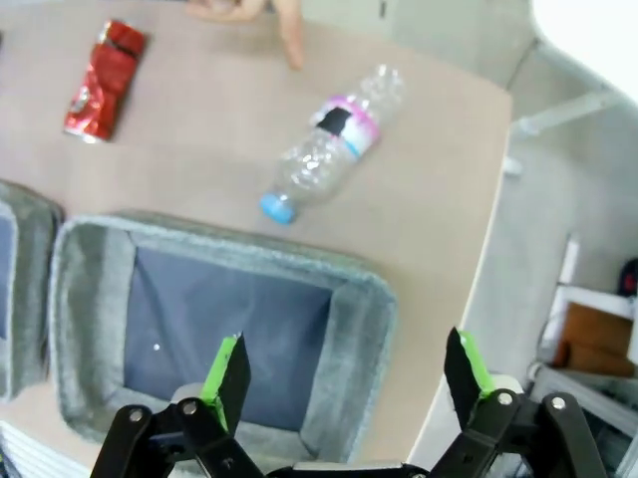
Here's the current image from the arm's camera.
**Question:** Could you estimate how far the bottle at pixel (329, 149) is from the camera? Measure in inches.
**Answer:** 12 in.

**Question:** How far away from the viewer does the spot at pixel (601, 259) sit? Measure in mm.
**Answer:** 1316 mm.

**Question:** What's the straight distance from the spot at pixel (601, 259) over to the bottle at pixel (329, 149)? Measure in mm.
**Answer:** 1651 mm.

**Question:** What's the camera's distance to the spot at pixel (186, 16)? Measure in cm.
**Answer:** 33 cm.

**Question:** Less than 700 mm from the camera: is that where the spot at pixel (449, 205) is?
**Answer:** Yes.

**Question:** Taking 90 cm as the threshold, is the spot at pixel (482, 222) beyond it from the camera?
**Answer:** No.

